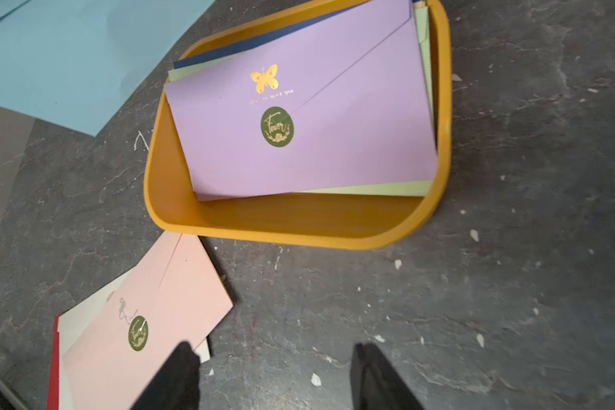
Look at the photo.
If I want the jaws centered on the light blue envelope at (35, 48) vertically in the wrist view, how far up or down do I go in mm?

Up: 63 millimetres.

How far must I push the gripper forward so the fingertips line up with the light blue envelope at (35, 48) in mm?

103 millimetres.

If the hand keeps moving straight where it points, how far until the fingertips are level with the pink envelope at (169, 305) in mm?

174 millimetres.

Which way is the pink envelope at (169, 305), left or right of the gripper jaws?

Left.

